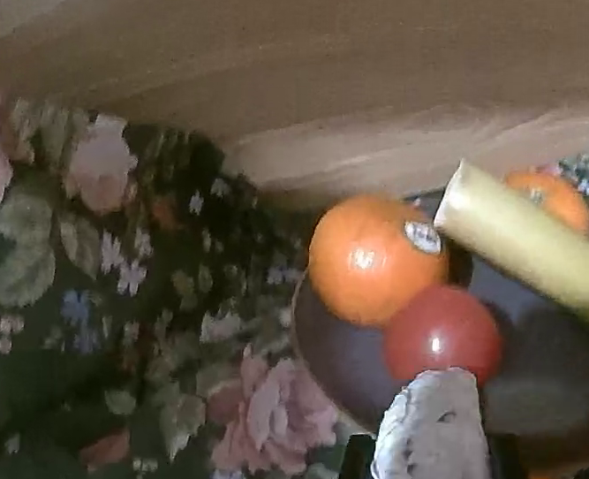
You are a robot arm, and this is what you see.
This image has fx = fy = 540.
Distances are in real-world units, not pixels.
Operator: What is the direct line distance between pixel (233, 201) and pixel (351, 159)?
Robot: approx 101 millimeters
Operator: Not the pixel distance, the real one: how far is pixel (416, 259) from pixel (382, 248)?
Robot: Roughly 15 millimeters.
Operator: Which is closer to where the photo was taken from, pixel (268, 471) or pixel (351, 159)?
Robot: Pixel (268, 471) is the nearer one.
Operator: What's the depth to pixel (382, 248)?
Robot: Estimated at 231 millimeters.
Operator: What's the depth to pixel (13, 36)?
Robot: Looks like 264 millimeters.
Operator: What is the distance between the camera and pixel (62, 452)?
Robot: Maybe 213 millimeters.
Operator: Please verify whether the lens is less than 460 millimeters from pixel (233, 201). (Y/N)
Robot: Y
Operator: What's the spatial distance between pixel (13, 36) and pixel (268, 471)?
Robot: Approximately 263 millimeters.
